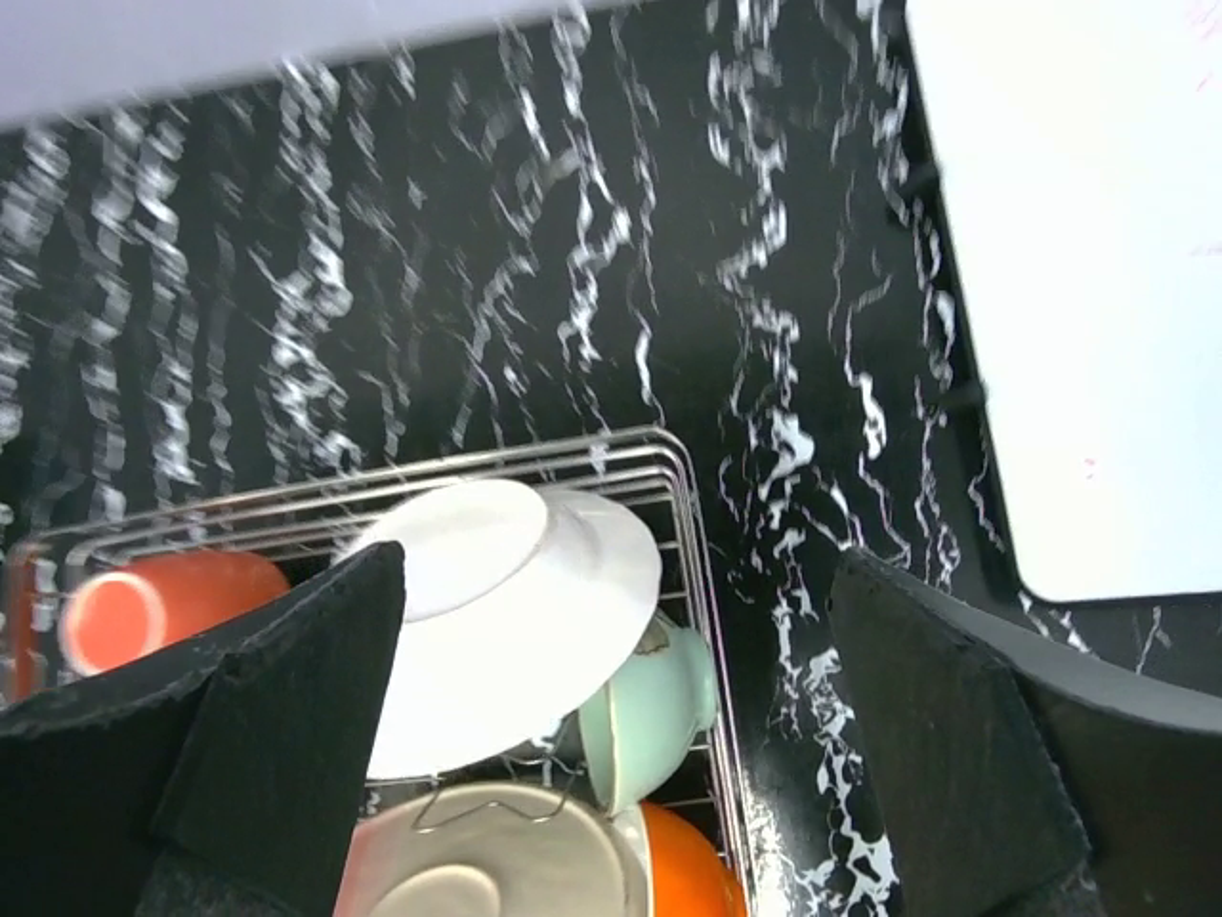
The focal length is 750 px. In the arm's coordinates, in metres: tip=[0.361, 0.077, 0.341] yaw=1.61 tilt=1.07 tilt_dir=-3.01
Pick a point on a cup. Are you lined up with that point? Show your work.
Cup: at (149, 602)
Spot straight below the gripper: (706, 594)
Gap right in the image: about -0.285 m
Gap up in the image: about -0.004 m
Image right, in the arm's axes = (cos(yaw), sin(yaw)) = (cos(1.61), sin(1.61)) = (-0.039, 0.999)
Image up, in the arm's axes = (-sin(yaw), cos(yaw)) = (-0.999, -0.039)
Move = gap right * image right + gap up * image up = -0.285 * (-0.039, 0.999) + (-0.004) * (-0.999, -0.039) = (0.015, -0.285) m
Target = tip + move = (0.361, 0.077) + (0.015, -0.285) = (0.376, -0.208) m
Distance to move = sqrt(0.015^2 + (-0.285)^2) = 0.285 m
Lined up (within 0.02 m)? 0.285 >= 0.02, so no
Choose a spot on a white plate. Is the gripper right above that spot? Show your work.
White plate: at (531, 593)
Spot straight below the gripper: (706, 594)
Gap right in the image: about -0.070 m
Gap up in the image: about -0.001 m
Image right, in the arm's axes = (cos(yaw), sin(yaw)) = (cos(1.61), sin(1.61)) = (-0.039, 0.999)
Image up, in the arm's axes = (-sin(yaw), cos(yaw)) = (-0.999, -0.039)
Move = gap right * image right + gap up * image up = -0.070 * (-0.039, 0.999) + (-0.001) * (-0.999, -0.039) = (0.004, -0.070) m
Target = tip + move = (0.361, 0.077) + (0.004, -0.070) = (0.365, 0.007) m
Distance to move = sqrt(0.004^2 + (-0.070)^2) = 0.070 m
Lined up (within 0.02 m)? 0.070 >= 0.02, so no
